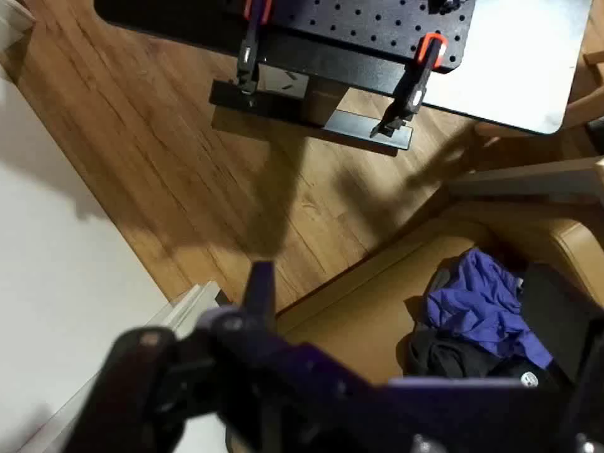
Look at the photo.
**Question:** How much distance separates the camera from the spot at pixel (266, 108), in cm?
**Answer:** 123.1 cm.

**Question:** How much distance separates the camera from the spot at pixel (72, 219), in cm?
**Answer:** 114.1 cm.

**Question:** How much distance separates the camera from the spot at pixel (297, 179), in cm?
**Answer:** 137.8 cm.

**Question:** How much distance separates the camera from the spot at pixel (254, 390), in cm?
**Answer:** 9.9 cm.

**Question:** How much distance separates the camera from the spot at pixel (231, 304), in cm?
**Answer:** 140.2 cm.

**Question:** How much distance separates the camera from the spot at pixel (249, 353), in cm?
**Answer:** 10.2 cm.

